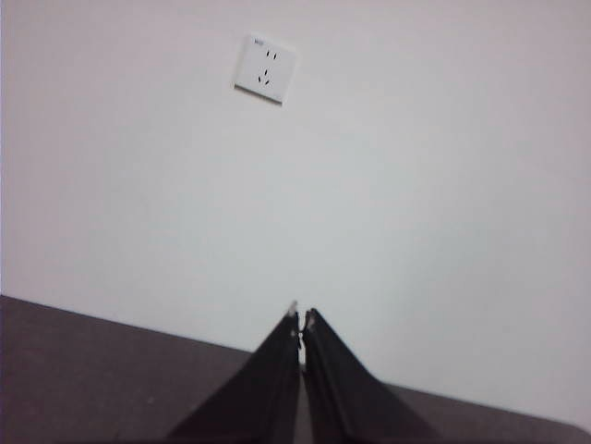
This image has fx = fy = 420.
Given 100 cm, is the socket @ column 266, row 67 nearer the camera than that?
yes
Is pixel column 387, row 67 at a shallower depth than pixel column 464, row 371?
yes
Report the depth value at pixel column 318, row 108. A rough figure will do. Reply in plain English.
In this image, the depth of pixel column 318, row 108 is roughly 73 cm.
